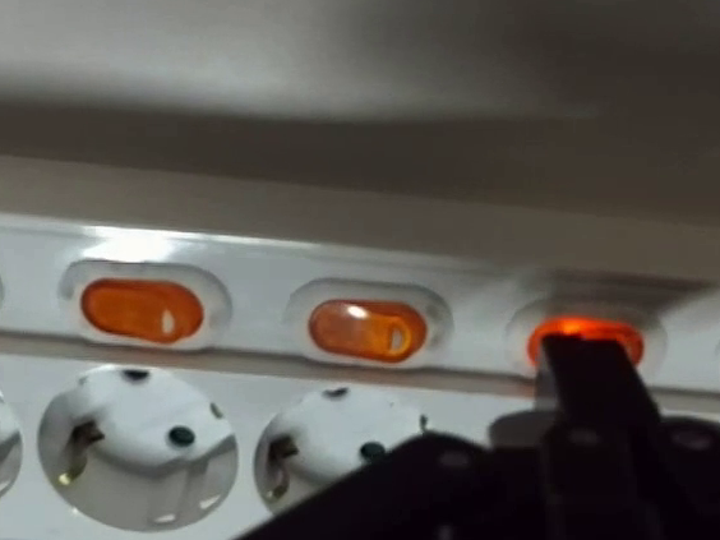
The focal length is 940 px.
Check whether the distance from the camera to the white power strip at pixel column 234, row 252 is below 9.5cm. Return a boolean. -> false
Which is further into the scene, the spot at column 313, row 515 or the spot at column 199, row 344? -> the spot at column 199, row 344
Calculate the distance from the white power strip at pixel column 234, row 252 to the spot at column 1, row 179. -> roughly 4.9cm
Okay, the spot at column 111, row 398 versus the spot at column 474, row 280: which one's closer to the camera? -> the spot at column 474, row 280
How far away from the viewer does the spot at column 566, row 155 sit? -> roughly 19.8cm
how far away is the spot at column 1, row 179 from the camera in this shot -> roughly 18.4cm
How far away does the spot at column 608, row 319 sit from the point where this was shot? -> roughly 17.6cm
